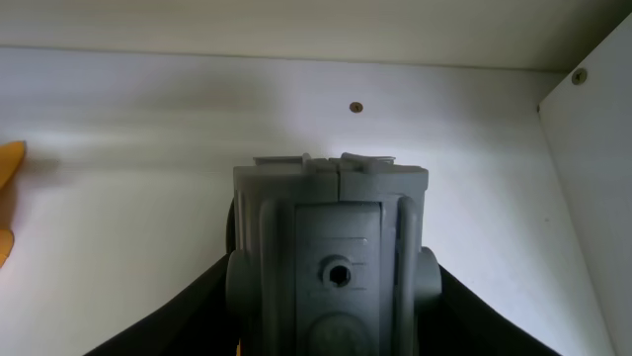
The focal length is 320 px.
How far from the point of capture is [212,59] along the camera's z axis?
0.646ft

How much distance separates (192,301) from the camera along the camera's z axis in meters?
0.067

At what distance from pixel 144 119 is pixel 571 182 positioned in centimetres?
23.0

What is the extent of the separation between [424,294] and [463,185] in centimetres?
10.8

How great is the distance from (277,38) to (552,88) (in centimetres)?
16.9

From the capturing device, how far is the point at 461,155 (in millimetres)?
172

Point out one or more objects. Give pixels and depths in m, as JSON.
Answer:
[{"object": "grey toy", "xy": [331, 246], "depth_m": 0.069}]

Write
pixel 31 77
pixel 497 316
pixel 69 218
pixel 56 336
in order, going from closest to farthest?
pixel 497 316 → pixel 56 336 → pixel 69 218 → pixel 31 77

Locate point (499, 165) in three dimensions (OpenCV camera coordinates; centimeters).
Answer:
(10.2, -0.7, 17.0)

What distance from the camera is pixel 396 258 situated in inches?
2.82

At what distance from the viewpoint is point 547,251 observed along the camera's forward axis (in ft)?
0.495

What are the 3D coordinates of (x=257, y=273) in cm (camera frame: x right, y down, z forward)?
(-1.2, 2.2, 7.3)

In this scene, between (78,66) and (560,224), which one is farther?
(78,66)

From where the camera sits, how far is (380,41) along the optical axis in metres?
0.188

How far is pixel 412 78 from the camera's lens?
0.195 metres

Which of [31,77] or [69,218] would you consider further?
[31,77]

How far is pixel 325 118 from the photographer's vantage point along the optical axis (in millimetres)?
182
